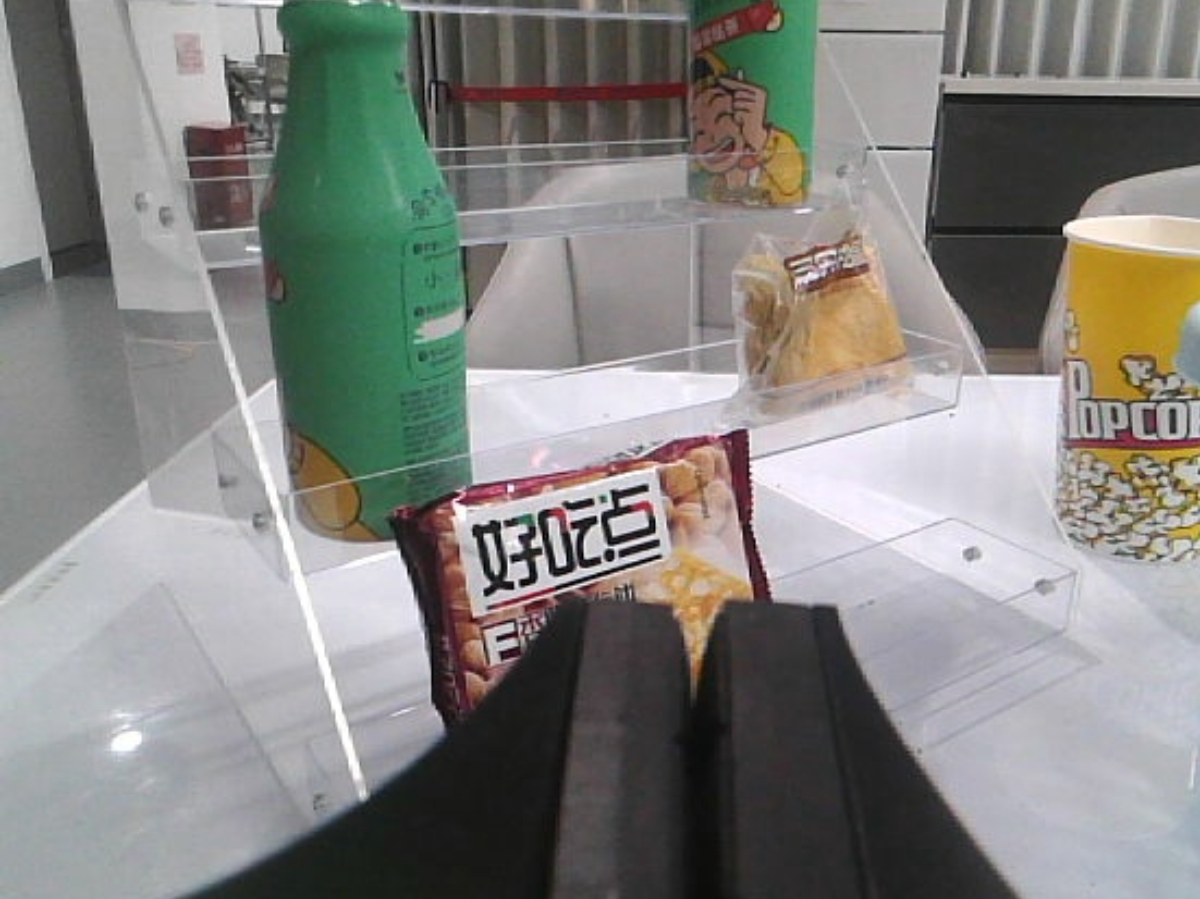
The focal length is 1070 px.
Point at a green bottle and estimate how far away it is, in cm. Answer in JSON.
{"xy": [360, 264], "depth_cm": 34.6}
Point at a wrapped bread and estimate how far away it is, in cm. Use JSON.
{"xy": [824, 321], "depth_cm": 49.0}
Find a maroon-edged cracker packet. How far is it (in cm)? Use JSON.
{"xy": [586, 562], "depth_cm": 36.8}
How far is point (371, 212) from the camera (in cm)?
34.4
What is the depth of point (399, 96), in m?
0.35
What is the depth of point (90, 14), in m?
0.43
